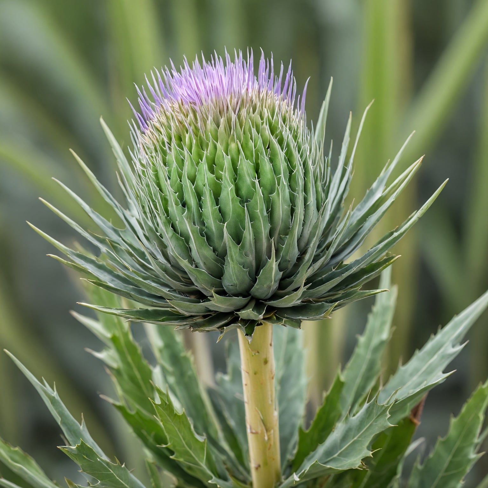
Along its longest axis, the purple floret measures 1.6 inches.
The estimated width of the rosette of spiny leaves at (235, 205) is 3.3 inches.
Of the two, the rosette of spiny leaves at (235, 205) and the silvery green leaf at (370, 348), the one nearest the camera is the rosette of spiny leaves.
